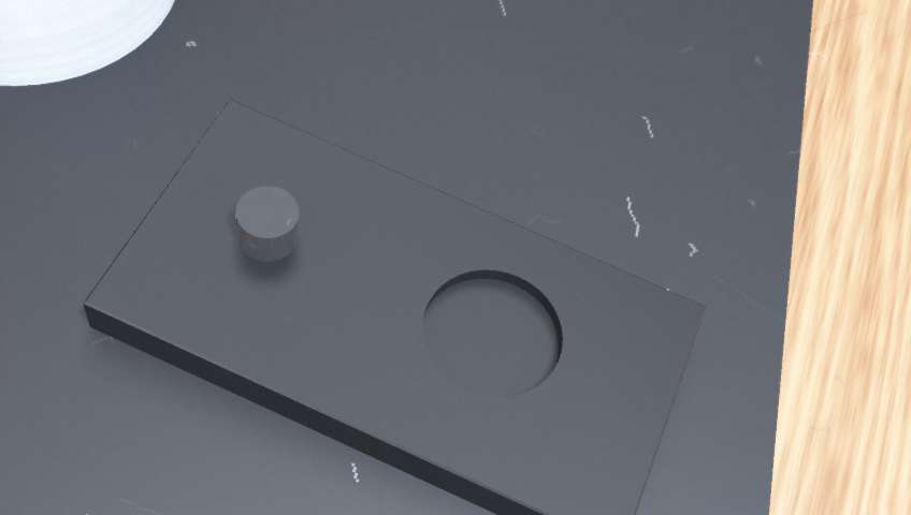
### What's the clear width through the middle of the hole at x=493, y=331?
about 3.6 cm

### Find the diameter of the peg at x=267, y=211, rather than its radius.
about 1.6 cm

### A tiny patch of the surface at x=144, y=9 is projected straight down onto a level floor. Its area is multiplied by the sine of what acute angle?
about 3°

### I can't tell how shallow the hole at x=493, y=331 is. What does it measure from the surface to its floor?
about 0.5 cm

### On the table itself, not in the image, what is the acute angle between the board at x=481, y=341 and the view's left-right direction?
about 23°

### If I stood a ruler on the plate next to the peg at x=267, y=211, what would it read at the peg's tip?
about 1.1 cm

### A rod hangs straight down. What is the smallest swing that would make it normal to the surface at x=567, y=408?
about 0°

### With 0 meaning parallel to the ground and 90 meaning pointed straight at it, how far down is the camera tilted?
about 58°

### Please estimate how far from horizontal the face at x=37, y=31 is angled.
about 87°

